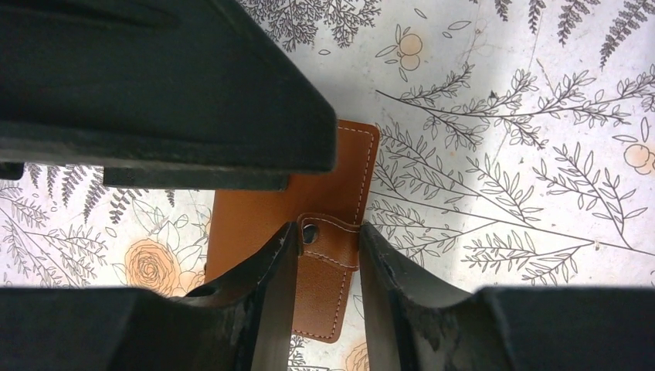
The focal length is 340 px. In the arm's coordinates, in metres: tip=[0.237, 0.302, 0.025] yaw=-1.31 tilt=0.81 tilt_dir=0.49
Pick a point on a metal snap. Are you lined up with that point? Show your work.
Metal snap: at (310, 229)
Going straight down, the gripper lands at: (328, 230)
Offset right in the picture ≈ -0.008 m
Offset up in the picture ≈ 0.000 m
Picture right, in the arm's axes = (cos(yaw), sin(yaw)) = (cos(-1.31), sin(-1.31)) = (0.258, -0.966)
Picture up, in the arm's axes = (-sin(yaw), cos(yaw)) = (0.966, 0.258)
Move = offset right × picture right + offset up × picture up = -0.008 × (0.258, -0.966) + 0.000 × (0.966, 0.258) = (-0.002, 0.008) m
New position = tip + move = (0.237, 0.302) + (-0.002, 0.008) = (0.235, 0.310) m
Length of the move = √((-0.002)² + 0.008²) = 0.008 m
Lined up (within 0.02 m)? 0.008 < 0.02, so yes
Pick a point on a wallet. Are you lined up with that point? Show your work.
Wallet: at (321, 201)
Going straight down, the gripper lands at: (328, 230)
Offset right in the picture ≈ -0.004 m
Offset up in the picture ≈ 0.013 m
Picture right, in the arm's axes = (cos(yaw), sin(yaw)) = (cos(-1.31), sin(-1.31)) = (0.258, -0.966)
Picture up, in the arm's axes = (-sin(yaw), cos(yaw)) = (0.966, 0.258)
Move = offset right × picture right + offset up × picture up = -0.004 × (0.258, -0.966) + 0.013 × (0.966, 0.258) = (0.012, 0.007) m
New position = tip + move = (0.237, 0.302) + (0.012, 0.007) = (0.249, 0.309) m
Length of the move = √(0.012² + 0.007²) = 0.014 m
Lined up (within 0.02 m)? 0.014 < 0.02, so yes
